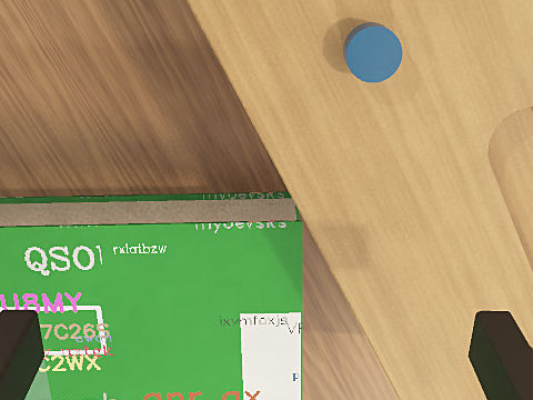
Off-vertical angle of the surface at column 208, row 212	0 degrees
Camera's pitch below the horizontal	67 degrees
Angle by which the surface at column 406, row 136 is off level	0 degrees
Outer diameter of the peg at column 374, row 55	1.2 centimeters
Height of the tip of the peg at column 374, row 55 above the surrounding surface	0.6 centimeters
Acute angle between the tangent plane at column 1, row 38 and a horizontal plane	0 degrees
